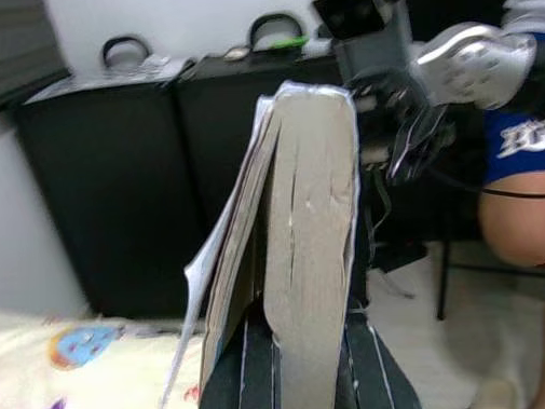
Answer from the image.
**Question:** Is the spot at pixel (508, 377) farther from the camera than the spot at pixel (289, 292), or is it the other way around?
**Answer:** the spot at pixel (508, 377)

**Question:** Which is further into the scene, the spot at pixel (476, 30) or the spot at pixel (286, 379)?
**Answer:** the spot at pixel (476, 30)

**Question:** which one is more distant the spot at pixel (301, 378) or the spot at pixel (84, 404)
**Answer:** the spot at pixel (84, 404)

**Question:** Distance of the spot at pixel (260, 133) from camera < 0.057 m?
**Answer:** no

